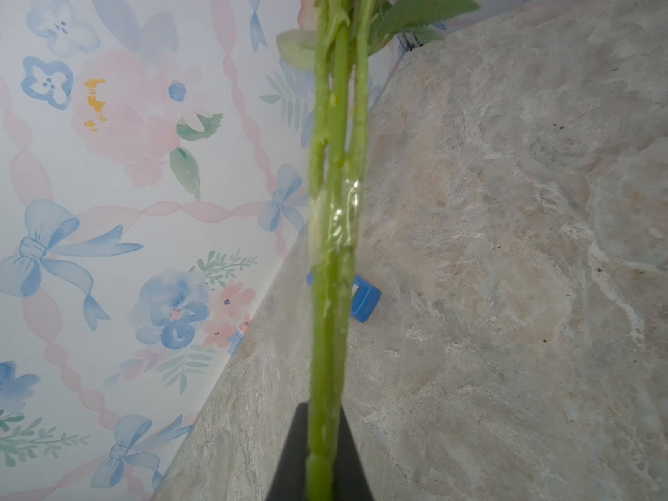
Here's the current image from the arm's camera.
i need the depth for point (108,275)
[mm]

Estimated at 454mm.

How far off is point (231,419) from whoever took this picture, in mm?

I'd say 496mm.

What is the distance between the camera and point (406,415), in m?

0.315m or so.

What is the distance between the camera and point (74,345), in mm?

The depth is 440mm.

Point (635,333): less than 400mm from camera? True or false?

True.

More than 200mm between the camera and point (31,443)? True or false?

True.

